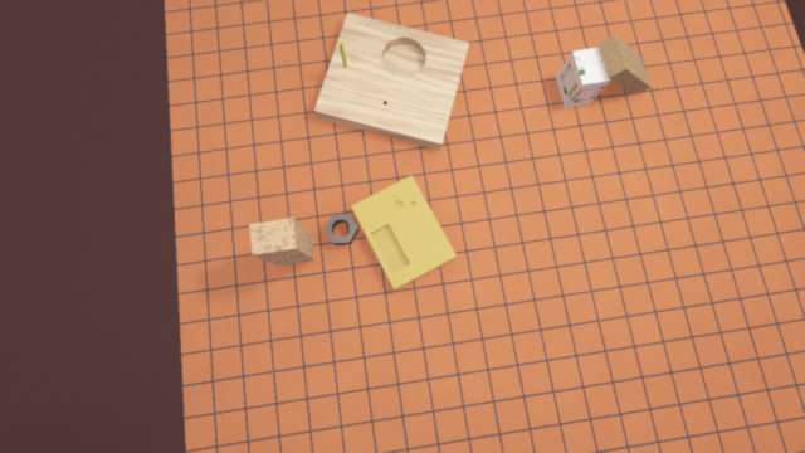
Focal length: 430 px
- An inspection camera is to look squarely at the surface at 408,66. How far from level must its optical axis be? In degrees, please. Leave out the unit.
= 90
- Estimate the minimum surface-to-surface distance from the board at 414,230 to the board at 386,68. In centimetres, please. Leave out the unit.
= 4.3
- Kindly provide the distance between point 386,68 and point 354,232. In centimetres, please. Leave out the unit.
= 20.8
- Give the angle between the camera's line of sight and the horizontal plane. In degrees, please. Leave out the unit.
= 79
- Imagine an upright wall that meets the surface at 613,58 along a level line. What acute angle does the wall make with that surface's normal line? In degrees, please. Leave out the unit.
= 47
